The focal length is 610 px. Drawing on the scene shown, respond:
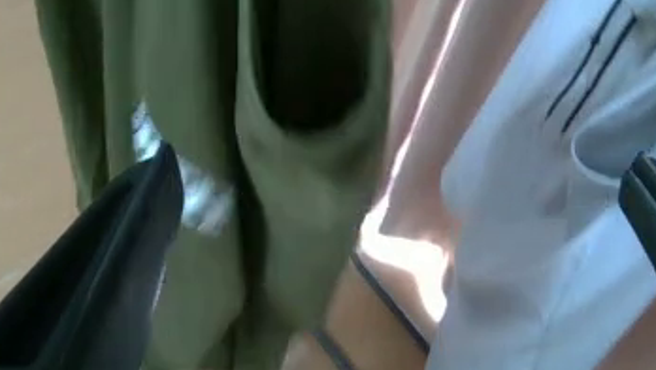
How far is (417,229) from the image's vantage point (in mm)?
1256

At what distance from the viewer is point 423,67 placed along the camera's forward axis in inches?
38.87

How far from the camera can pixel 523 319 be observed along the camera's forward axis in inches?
20.90

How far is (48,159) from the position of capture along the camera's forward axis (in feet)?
4.362

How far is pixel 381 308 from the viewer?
1.201 meters

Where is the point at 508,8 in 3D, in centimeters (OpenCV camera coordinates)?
(24.1, -23.5, 81.4)

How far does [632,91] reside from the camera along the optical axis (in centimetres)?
39.2

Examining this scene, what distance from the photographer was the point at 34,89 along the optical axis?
144.4 cm

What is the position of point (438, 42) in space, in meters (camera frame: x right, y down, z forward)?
(0.169, -0.216, 0.931)

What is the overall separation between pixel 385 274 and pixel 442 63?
493 millimetres

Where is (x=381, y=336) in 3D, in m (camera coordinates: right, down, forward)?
(0.105, 0.291, 1.169)

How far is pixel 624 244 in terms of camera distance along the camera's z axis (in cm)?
41.1

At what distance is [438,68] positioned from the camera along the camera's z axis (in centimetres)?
93.2
